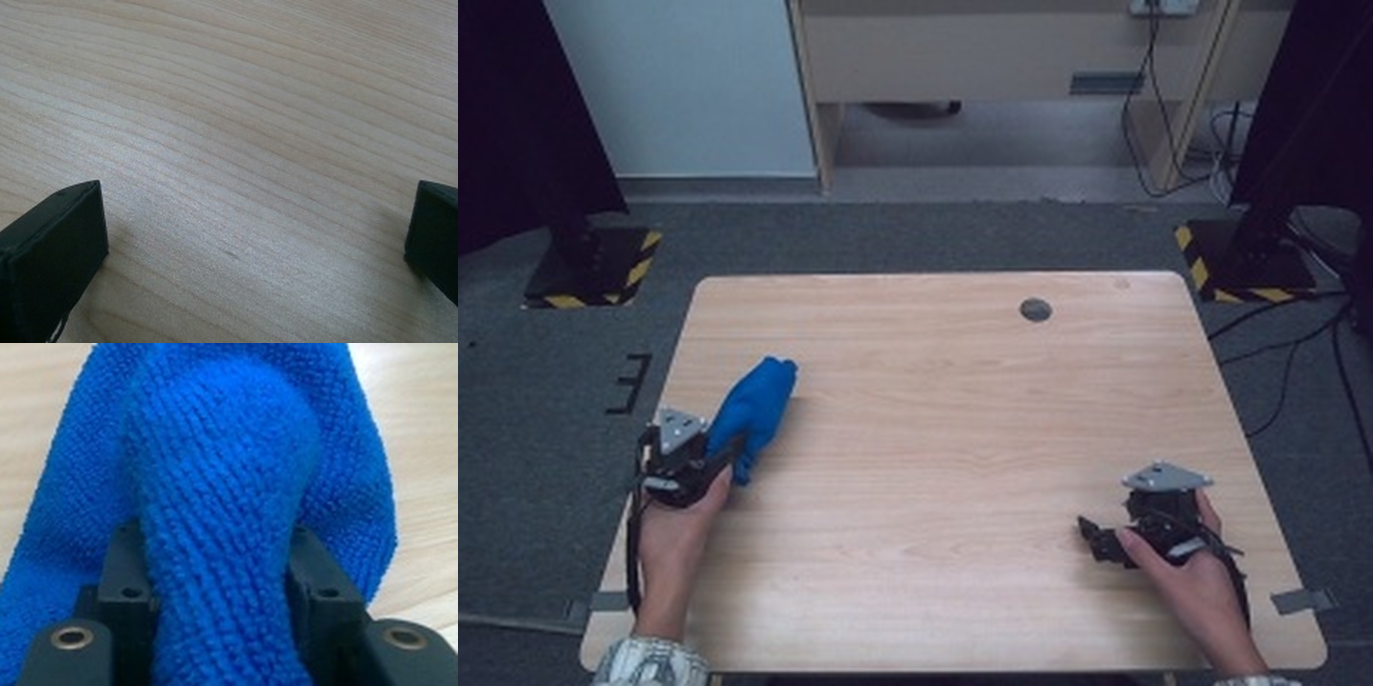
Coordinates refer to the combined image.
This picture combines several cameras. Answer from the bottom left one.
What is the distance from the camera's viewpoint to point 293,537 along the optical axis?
101mm

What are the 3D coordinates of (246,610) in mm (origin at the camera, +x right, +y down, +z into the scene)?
(2, 15, 79)

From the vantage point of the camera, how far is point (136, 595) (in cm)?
8.0

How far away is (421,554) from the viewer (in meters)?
0.192

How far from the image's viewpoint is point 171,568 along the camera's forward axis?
0.082 meters

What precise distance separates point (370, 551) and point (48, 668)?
0.310 feet

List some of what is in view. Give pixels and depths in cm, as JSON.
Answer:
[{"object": "cloth", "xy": [223, 484], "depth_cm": 8.8}]

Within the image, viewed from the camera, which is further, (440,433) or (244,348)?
(440,433)

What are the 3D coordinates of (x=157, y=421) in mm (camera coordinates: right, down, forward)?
(-14, -18, 95)

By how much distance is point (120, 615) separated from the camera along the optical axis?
3.01 inches

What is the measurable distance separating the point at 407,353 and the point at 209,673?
9.94 inches

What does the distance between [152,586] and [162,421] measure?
32 mm

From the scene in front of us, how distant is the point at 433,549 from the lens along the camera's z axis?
7.64 inches

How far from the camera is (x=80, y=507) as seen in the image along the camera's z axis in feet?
0.388

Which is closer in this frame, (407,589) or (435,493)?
(407,589)

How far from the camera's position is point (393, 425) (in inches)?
9.43

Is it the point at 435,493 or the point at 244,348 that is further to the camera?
the point at 435,493
